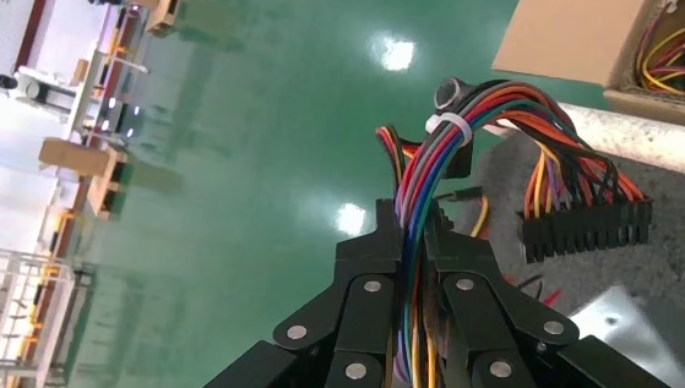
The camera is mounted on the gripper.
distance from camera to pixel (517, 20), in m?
0.47 meters.
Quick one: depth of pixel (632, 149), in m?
0.33 meters.
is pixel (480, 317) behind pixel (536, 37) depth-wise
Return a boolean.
False
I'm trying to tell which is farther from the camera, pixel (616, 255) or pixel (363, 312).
Pixel (616, 255).
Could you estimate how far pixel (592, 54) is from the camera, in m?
0.39 meters.
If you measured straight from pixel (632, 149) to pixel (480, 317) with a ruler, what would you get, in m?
0.28 meters.
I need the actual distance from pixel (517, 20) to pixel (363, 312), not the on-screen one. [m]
0.43 meters.
